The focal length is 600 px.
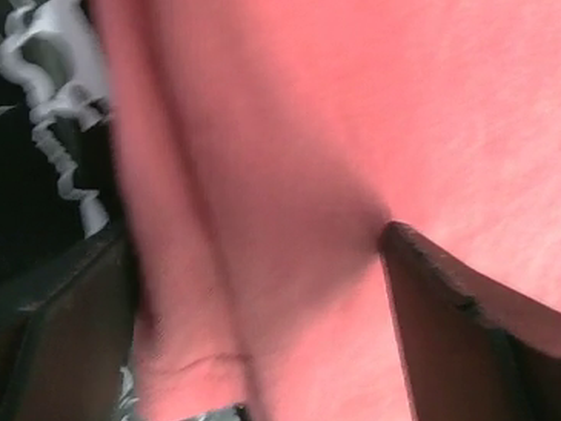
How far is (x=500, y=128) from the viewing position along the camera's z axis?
0.155 meters

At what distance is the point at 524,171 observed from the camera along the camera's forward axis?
0.164m

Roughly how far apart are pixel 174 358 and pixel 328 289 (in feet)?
0.131

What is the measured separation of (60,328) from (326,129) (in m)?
0.069

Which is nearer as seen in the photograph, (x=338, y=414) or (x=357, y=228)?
(x=357, y=228)

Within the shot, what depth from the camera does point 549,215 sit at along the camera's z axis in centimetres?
17.5

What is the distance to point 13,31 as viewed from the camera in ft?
0.407

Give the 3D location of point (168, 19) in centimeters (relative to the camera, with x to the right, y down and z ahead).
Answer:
(-2.1, -3.5, 10.7)

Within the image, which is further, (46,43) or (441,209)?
(441,209)

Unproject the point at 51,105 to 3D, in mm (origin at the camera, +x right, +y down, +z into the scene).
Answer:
(-52, -24, 133)

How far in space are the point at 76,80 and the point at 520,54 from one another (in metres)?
0.109

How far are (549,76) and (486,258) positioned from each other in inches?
2.07

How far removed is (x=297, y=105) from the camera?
0.127 metres

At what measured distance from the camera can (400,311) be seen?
0.462 feet

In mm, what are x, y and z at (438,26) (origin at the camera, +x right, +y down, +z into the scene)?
(37, -43, 136)

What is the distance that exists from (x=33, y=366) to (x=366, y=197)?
0.278 feet

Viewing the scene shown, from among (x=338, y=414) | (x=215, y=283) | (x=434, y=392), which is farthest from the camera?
(x=338, y=414)

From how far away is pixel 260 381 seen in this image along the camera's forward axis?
0.152m

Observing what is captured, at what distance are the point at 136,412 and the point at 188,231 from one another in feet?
0.245

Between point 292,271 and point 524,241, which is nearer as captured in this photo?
point 292,271

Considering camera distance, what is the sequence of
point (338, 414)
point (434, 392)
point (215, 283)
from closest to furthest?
point (434, 392)
point (215, 283)
point (338, 414)

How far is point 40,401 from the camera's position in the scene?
8.7 cm

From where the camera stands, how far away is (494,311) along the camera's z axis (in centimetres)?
9.3
